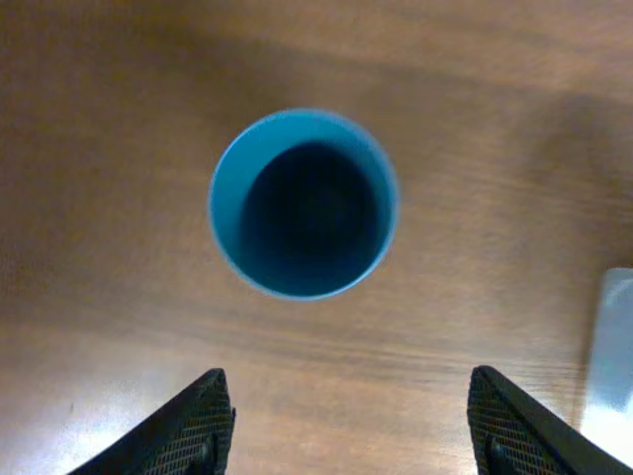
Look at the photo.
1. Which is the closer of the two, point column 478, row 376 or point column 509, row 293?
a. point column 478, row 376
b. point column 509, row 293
a. point column 478, row 376
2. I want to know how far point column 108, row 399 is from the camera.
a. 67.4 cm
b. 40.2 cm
b. 40.2 cm
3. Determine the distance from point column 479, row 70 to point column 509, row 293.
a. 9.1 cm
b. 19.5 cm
b. 19.5 cm
